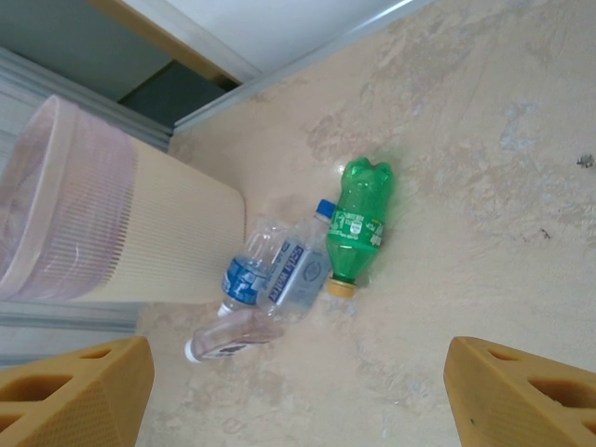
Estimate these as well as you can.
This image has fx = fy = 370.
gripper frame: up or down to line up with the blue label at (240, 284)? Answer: Down
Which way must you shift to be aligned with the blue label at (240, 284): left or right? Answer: Left
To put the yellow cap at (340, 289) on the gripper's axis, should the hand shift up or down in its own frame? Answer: Down
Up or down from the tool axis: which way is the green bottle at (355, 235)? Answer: Down
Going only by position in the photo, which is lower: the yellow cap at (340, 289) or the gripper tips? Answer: The gripper tips
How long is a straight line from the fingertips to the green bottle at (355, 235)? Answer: 0.312 meters
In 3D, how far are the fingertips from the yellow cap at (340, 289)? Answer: 0.320 meters
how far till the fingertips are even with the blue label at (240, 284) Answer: 0.335 meters
